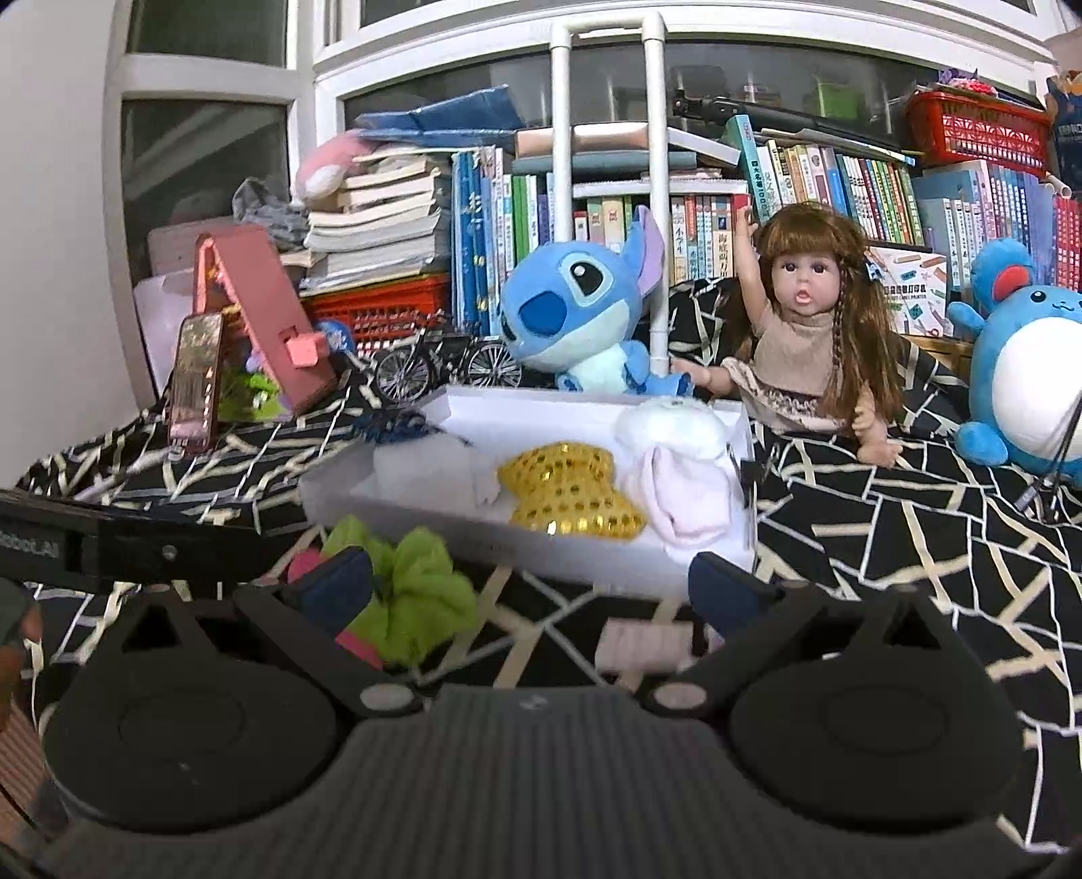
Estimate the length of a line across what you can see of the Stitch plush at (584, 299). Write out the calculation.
True size ~ 14.8 cm
Opposite edges: (573, 241), (603, 392)
Size in the image = sqrt((603 - 573)**2 + (392 - 241)**2) = 154 px
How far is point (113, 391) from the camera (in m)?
0.505
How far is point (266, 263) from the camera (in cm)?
55.8
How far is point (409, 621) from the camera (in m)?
0.218
